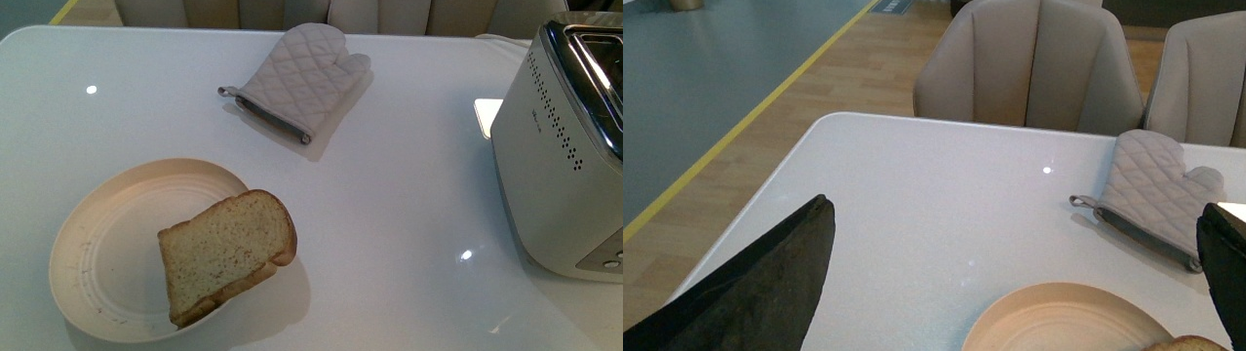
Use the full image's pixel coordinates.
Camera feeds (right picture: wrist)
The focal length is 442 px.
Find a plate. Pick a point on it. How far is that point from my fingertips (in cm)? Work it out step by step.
Where the fingertips would meet: at (1011, 213), depth ≈ 10.2 cm
Plate: at (1052, 336), depth ≈ 45.0 cm
Ahead = object depth - fingertip depth = 45.0 - 10.2 = 34.8 cm
Right of the fingertips ≈ 7.3 cm
Down from the fingertips ≈ 20.0 cm
Total distance = √(ahead² + right² + down²) = √(34.8² + 7.3² + 20.0²) = 40.8 cm
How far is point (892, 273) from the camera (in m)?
0.520
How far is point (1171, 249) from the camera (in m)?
0.531
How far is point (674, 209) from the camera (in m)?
1.591
